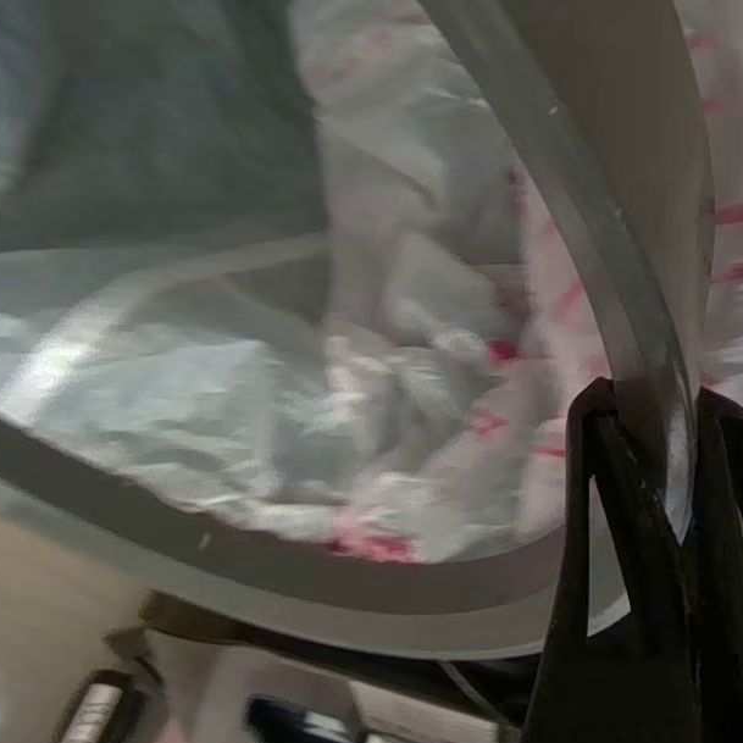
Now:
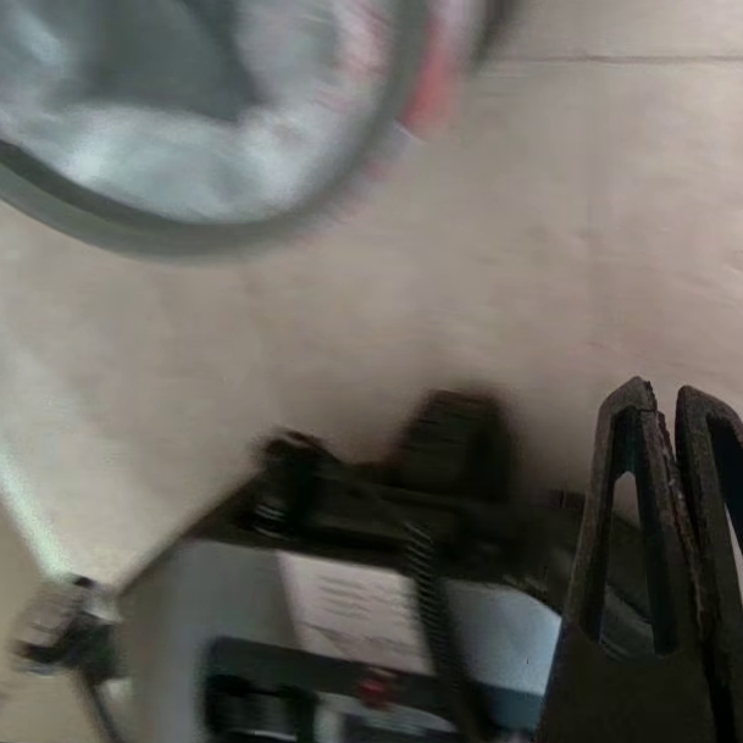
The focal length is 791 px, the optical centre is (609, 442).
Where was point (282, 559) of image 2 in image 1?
[352, 681]
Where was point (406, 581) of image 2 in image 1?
[498, 730]
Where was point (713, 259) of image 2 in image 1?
out of view
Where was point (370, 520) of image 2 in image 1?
hidden
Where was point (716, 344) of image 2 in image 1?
out of view
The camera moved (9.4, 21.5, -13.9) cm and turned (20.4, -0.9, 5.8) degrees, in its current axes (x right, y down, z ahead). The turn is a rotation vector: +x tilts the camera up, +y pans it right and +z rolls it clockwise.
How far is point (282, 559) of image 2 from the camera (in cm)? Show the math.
Same point in image 1: (352, 681)
Lens distortion: small
With the camera's turn undone = (352, 681) rotated by (-20.4, 0.9, -5.8) degrees = (361, 1072)
Shift in y = 1072 - 559 = 513 px
Pixels from centre = 1072 - 442 = 630 px
Depth = (focal length × move down - pixels from centre × move ahead) / shift = (791 × 21.5 - 630 × (-13.9)) / 513 = (17006.5 - (-8757)) / 513 = 25763.5 / 513 = 50.2 cm
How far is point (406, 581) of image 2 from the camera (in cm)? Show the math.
Same point in image 1: (498, 730)
Lens distortion: small
With the camera's turn undone = (498, 730) rotated by (-20.4, 0.9, -5.8) degrees = (539, 1127)
Shift in y = 1127 - 581 = 546 px
Pixels from centre = 1127 - 442 = 685 px
Depth = (focal length × move down - pixels from centre × move ahead) / shift = (791 × 21.5 - 685 × (-13.9)) / 546 = (17006.5 - (-9521.5)) / 546 = 26528 / 546 = 48.6 cm
